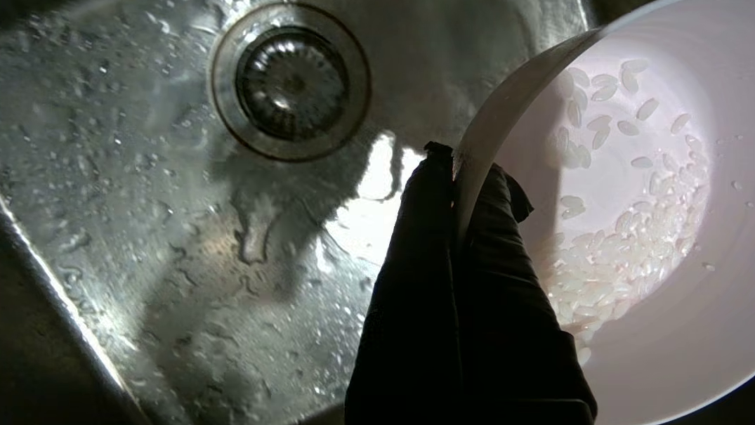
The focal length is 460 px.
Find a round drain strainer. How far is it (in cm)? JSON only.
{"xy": [289, 62], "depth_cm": 32.9}
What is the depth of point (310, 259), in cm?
37.0
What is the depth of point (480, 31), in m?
0.34
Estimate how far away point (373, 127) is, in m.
0.35
